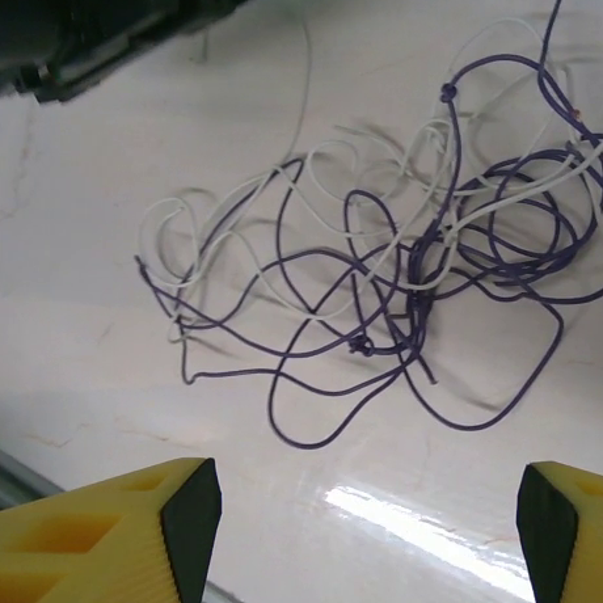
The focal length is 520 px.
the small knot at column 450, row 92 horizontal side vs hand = right
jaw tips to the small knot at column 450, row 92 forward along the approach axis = 16.0 cm
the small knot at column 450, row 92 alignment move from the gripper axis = right: 3.3 cm, then up: 5.5 cm
